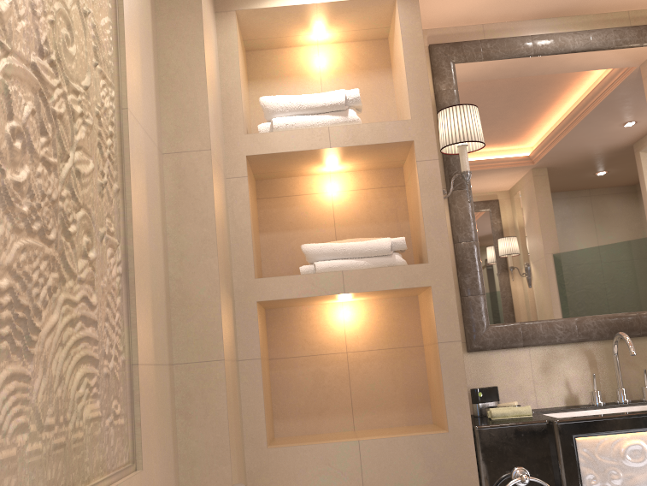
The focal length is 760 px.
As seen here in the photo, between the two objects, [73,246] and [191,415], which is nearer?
[73,246]

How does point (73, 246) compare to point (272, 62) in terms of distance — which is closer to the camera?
point (73, 246)

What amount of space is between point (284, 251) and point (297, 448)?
2.66 ft

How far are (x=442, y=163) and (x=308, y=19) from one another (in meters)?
0.83

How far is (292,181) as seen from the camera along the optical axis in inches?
121

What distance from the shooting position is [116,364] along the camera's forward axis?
1.71 m

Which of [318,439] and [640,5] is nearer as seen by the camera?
[318,439]

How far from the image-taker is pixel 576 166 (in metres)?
3.19

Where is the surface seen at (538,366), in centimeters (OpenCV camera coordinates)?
(86, 49, 308)

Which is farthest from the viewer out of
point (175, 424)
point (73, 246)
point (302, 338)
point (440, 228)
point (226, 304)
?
point (302, 338)

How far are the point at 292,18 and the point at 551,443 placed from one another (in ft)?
5.89

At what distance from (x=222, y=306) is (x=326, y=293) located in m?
0.46

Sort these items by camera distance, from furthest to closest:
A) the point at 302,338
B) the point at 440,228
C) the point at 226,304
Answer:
the point at 302,338 → the point at 440,228 → the point at 226,304

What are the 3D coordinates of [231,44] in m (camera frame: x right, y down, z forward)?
(-0.34, -0.73, 2.77)

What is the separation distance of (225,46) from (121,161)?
1.05 m

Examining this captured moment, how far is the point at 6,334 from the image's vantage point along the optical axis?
3.67 feet

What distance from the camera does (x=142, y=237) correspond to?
1.95 metres

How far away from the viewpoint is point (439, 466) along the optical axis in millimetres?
2536

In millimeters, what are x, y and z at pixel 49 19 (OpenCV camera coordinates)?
(-525, -429, 1428)

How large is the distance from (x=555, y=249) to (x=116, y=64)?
1980 millimetres

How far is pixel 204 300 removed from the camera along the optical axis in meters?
2.25

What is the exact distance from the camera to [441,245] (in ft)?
8.70

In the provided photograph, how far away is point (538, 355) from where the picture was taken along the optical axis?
3.08 meters
